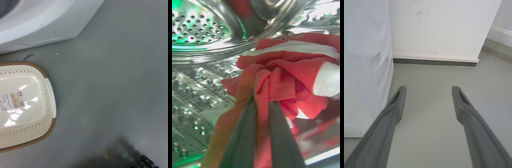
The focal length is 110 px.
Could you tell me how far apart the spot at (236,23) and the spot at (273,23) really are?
roughly 11.0 cm
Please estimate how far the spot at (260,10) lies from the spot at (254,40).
roughly 8.1 cm
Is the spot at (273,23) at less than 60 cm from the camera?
yes
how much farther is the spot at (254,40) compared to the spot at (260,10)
roughly 5.1 cm
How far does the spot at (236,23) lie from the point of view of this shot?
roughly 31.0 cm
